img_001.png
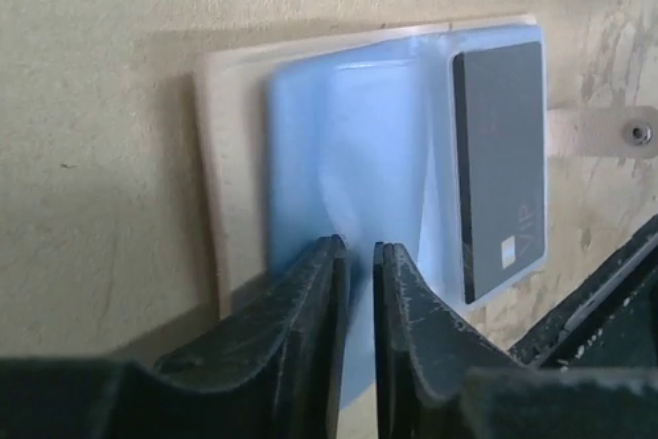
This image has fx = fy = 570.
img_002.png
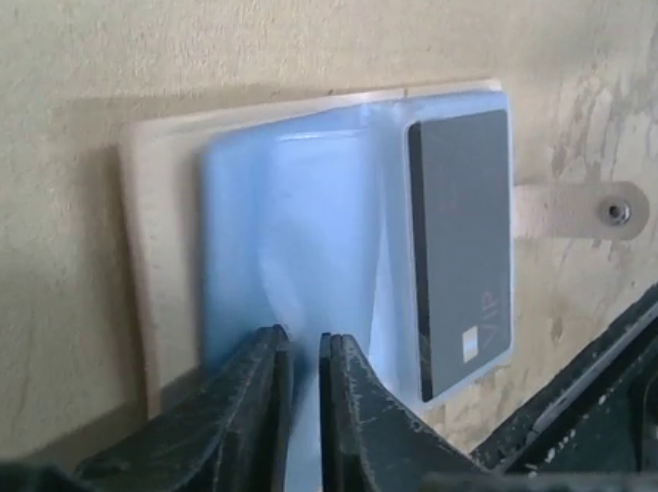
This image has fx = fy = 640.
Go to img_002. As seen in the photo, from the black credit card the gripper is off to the left.
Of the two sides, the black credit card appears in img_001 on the right.
